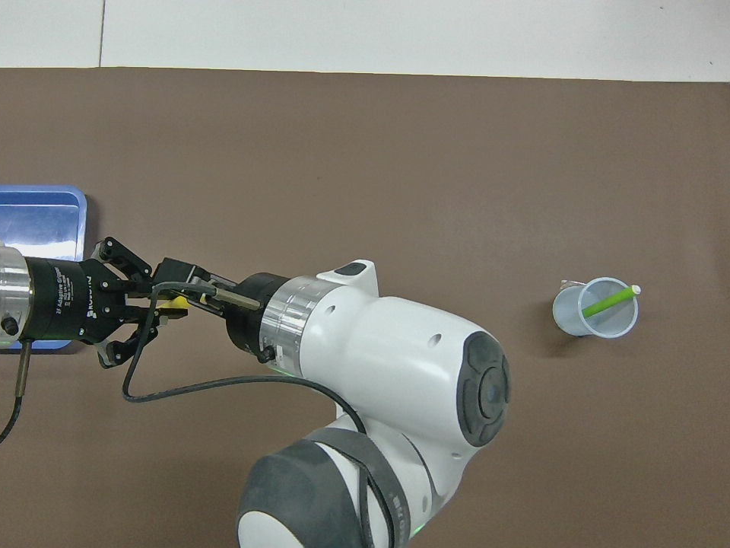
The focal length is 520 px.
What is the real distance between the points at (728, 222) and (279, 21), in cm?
86.1
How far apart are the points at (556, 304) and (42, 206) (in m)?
0.88
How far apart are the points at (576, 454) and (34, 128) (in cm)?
107.4
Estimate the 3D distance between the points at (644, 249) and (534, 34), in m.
0.43
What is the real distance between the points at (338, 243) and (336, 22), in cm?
41.1
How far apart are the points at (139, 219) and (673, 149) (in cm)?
94.6
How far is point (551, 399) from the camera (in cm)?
85.6
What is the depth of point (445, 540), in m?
0.82
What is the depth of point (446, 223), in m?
0.89
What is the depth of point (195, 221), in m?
0.89
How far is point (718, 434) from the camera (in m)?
0.85
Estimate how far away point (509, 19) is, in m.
0.96
